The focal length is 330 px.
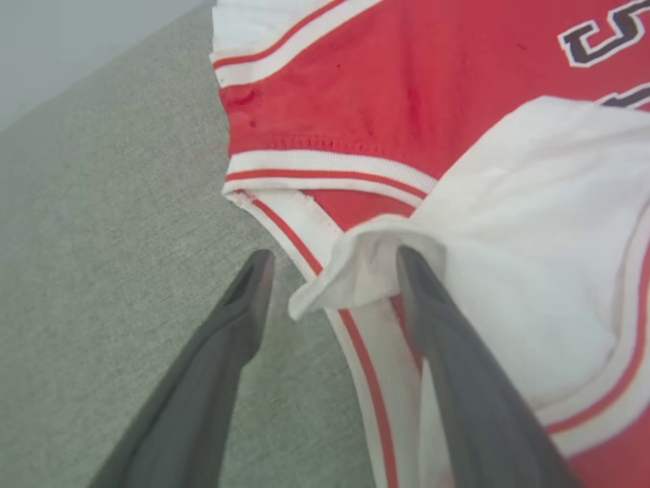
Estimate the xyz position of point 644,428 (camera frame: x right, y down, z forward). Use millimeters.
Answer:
(93, 54, 87)

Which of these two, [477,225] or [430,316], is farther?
[477,225]

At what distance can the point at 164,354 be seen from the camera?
144 mm

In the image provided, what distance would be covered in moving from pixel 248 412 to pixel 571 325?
115mm

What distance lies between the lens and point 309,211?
0.14m

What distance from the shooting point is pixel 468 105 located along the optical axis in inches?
5.53

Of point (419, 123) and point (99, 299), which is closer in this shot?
point (419, 123)

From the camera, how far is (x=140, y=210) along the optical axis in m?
0.18

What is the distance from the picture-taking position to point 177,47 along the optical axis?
0.755ft

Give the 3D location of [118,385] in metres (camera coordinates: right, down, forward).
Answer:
(-0.086, 0.059, 0.145)

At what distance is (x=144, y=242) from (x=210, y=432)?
0.12 m

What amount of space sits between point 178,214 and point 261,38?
10.3 centimetres

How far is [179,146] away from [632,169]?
20.7 centimetres

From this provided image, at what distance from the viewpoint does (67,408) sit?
5.86 inches

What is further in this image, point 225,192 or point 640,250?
point 225,192

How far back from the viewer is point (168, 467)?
5.8 cm

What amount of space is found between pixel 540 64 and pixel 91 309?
0.779ft

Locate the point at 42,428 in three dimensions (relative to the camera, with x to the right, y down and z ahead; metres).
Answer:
(-0.123, 0.081, 0.150)

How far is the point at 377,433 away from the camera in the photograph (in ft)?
0.37

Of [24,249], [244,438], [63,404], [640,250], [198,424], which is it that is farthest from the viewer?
[24,249]

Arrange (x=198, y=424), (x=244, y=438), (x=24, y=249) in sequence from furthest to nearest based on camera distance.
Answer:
1. (x=24, y=249)
2. (x=244, y=438)
3. (x=198, y=424)

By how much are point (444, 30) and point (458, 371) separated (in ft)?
0.53

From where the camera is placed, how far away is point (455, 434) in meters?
0.06
